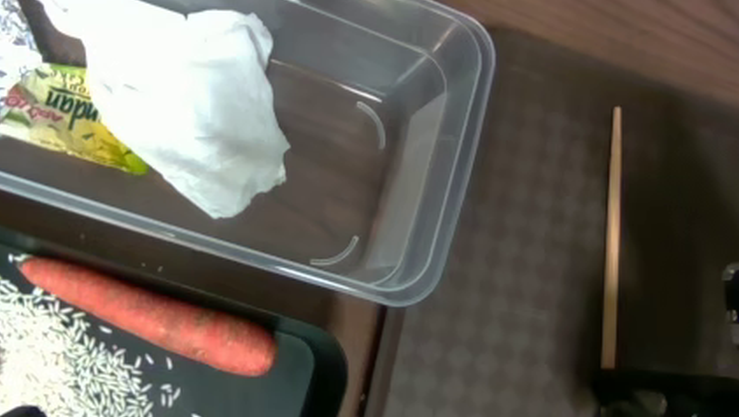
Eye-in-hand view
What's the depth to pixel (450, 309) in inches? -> Around 13.2 in.
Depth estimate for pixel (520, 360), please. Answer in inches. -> Estimated at 13.5 in.
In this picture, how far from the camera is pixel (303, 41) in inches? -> Maybe 12.1 in.
